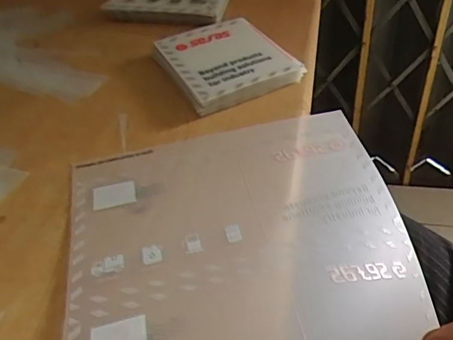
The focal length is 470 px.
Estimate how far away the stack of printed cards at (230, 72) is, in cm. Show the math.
Edge pixels: (153, 46), (306, 72)
Actual span ≈ 14.1 cm
Apparent span = √((306 − 153)² + (72 − 46)²) = 155 px
Distance = focal length × actual span ÷ apparent span = 470 × 14.1 ÷ 155 = 42.8 cm
